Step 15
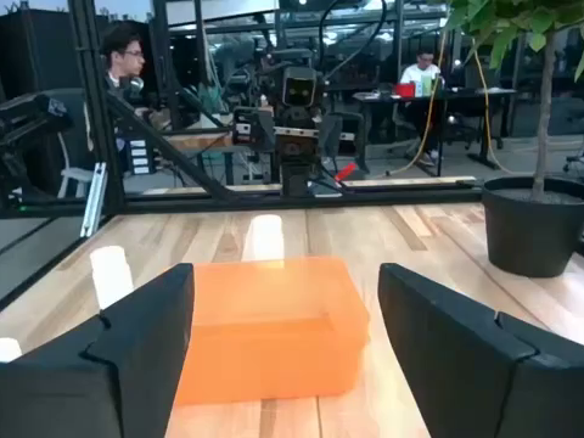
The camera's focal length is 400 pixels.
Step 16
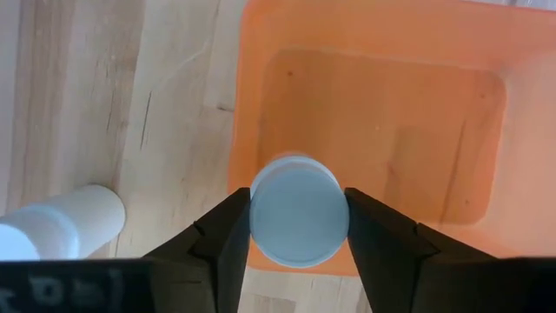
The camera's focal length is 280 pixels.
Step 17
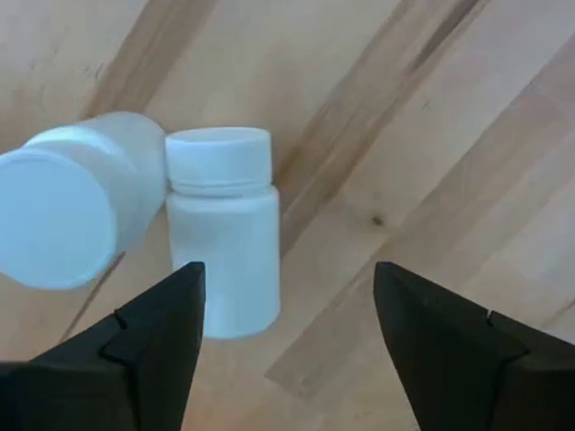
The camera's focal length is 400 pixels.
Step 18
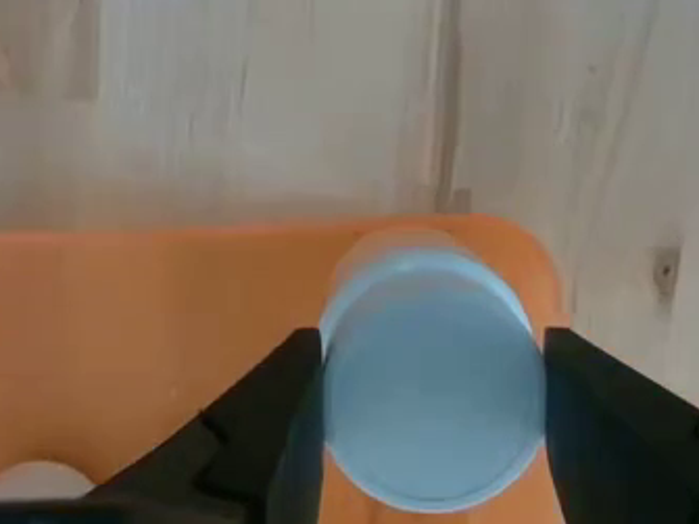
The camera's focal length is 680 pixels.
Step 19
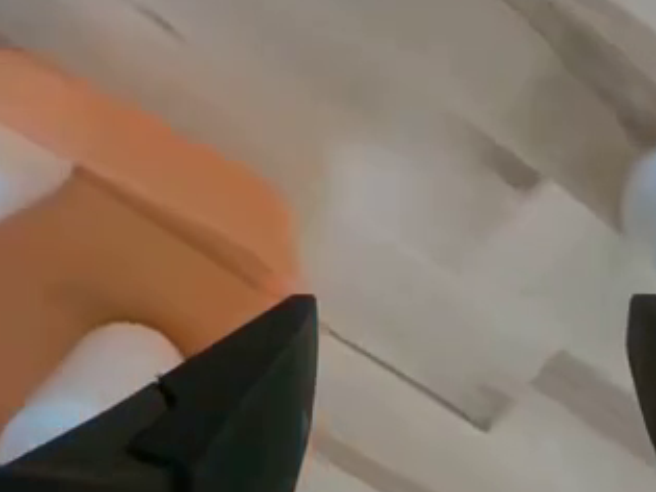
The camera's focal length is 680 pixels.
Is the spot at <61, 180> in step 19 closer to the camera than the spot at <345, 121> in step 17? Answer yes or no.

no

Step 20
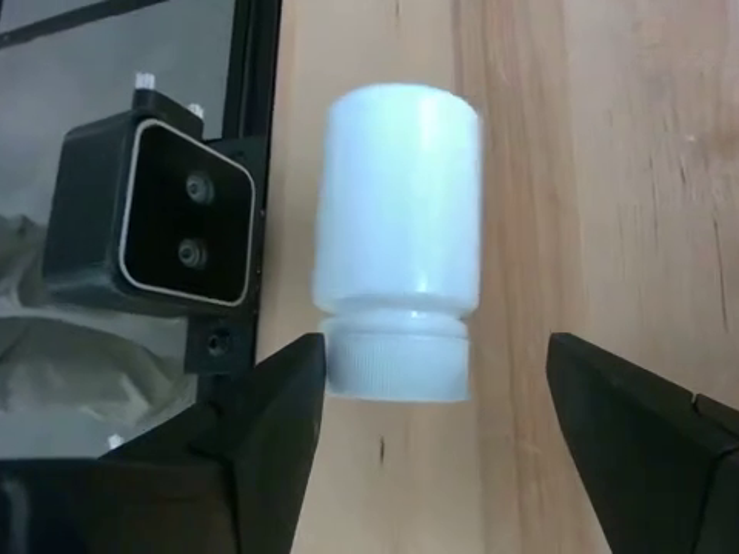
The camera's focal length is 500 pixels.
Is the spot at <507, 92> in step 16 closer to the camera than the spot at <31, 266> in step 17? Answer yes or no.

no

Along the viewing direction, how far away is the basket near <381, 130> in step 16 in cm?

roughly 19.1 centimetres

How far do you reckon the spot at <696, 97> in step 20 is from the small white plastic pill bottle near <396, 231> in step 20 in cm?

roughly 8.9 centimetres

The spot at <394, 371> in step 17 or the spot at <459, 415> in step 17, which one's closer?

the spot at <459, 415> in step 17

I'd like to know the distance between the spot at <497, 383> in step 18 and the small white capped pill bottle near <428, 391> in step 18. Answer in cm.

roughly 1.1 centimetres

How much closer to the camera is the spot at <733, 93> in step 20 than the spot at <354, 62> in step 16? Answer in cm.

6.6 centimetres

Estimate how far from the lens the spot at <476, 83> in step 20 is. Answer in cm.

roughly 14.9 centimetres

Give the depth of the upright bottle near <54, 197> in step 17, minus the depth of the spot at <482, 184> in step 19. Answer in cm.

-12.8 centimetres

